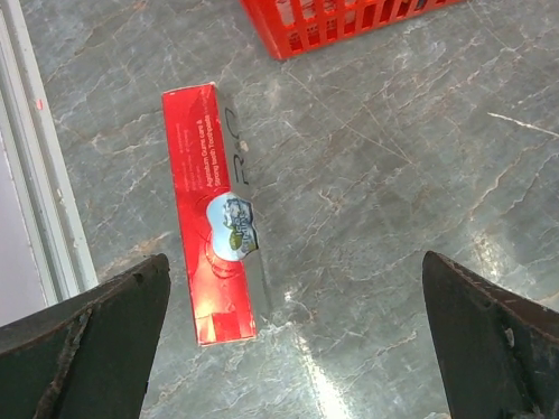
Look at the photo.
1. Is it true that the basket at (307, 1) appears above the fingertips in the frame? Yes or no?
Yes.
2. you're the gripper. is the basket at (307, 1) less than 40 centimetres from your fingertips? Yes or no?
Yes.
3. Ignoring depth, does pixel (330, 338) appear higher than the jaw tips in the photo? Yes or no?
No.
